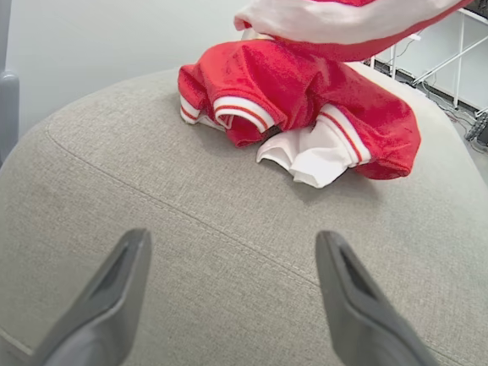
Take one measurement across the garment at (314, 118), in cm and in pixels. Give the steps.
Real size ≈ 20.9 cm
Endpoints: (200, 58), (410, 169)
Size in pixels = sqrt((410 - 200)^2 + (169 - 58)^2) = 238 px
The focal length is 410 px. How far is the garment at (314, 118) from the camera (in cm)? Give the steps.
Distance = focal length * real size / size in pixels = 410 * 20.9 / 238 = 36.0 cm
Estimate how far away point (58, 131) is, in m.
0.36
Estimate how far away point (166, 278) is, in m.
0.32
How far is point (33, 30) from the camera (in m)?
0.61
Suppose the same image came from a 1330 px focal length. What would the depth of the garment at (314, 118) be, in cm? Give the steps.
Distance = focal length * real size / size in pixels = 1330 * 20.9 / 238 = 116.8 cm
